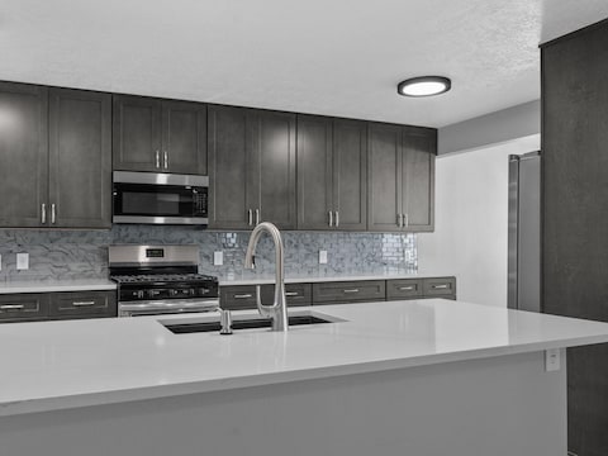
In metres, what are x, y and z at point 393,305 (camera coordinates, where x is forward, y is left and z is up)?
(2.64, -0.43, -0.38)

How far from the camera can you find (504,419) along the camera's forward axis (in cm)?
202

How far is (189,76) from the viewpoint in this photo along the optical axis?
361 cm

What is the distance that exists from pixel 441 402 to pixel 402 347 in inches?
12.3

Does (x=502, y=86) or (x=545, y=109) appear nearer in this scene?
(x=545, y=109)

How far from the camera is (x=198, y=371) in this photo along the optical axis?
138 cm

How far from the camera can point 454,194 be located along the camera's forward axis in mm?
5804

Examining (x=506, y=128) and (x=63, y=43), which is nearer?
(x=63, y=43)

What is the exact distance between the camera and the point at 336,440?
5.54 feet

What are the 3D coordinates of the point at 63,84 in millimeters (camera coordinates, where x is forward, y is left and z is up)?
(3702, 1696, 1016)

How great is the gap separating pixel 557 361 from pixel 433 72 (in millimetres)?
2163

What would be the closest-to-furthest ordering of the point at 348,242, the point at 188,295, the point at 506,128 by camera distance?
the point at 188,295 < the point at 506,128 < the point at 348,242

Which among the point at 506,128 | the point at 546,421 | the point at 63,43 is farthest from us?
the point at 506,128

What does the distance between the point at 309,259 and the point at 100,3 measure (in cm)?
326

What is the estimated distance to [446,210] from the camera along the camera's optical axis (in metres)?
5.78

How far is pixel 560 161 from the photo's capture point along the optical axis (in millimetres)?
2998

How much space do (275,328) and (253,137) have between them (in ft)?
9.10

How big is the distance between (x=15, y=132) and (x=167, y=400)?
2.99 metres

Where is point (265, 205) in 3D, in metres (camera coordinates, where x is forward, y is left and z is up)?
(4.58, 0.33, 0.19)

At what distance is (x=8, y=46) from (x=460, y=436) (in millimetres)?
3017

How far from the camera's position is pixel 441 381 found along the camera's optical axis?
187cm

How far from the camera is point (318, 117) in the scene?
4.83 metres

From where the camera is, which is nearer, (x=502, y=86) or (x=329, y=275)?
(x=502, y=86)
